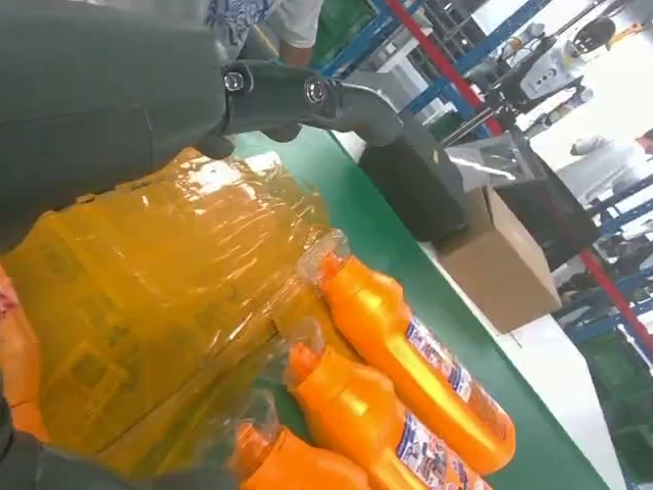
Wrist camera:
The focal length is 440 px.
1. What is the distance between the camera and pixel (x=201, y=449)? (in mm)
261 mm
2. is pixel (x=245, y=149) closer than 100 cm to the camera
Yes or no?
Yes
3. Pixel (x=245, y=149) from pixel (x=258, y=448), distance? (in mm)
361 mm
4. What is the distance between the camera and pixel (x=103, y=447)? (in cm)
22.4 cm
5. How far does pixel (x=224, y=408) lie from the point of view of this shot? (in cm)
29.8 cm
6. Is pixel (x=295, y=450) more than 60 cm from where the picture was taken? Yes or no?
No
